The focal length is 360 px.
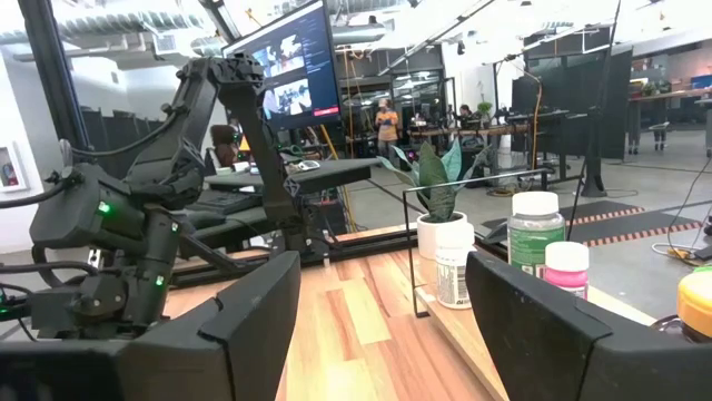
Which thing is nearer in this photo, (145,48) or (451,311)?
(451,311)

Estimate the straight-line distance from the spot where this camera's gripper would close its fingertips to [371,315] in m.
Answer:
0.435

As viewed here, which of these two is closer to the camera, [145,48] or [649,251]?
[649,251]

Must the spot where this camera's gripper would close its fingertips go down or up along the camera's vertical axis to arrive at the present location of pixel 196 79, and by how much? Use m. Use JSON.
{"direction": "up", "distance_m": 0.182}

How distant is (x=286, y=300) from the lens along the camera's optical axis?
0.089 meters

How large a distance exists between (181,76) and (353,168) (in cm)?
73.8

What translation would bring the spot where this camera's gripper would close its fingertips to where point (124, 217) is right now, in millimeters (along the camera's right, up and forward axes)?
(-229, 4, 229)

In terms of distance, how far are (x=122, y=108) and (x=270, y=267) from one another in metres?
5.037

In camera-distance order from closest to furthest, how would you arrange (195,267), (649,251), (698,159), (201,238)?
(195,267) → (201,238) → (649,251) → (698,159)

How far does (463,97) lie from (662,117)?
2357mm

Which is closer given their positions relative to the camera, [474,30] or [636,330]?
[636,330]

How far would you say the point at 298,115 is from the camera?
1.231m

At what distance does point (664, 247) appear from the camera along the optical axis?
2410 millimetres

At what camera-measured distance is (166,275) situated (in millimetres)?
377

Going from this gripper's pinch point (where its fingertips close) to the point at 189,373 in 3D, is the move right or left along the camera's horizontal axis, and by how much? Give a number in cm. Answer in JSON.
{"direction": "left", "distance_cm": 3.3}

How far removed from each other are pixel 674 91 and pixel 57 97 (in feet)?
18.419

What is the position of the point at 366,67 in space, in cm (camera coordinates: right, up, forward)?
(17.5, 184.0, 488.1)

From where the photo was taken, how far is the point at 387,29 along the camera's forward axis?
4.666 metres

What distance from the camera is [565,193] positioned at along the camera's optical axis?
3579 mm

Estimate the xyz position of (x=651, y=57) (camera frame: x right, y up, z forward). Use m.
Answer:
(3.597, 1.751, 4.286)

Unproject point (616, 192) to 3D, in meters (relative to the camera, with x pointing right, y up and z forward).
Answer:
(2.734, 0.107, 3.687)

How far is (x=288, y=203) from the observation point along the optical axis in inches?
27.17

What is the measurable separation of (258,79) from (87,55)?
470.1 centimetres

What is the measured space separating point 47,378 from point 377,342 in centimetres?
45.2

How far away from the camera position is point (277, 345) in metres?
0.084

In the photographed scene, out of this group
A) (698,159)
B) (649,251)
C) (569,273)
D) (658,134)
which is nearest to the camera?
(569,273)

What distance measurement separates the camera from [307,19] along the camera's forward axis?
1.084 m
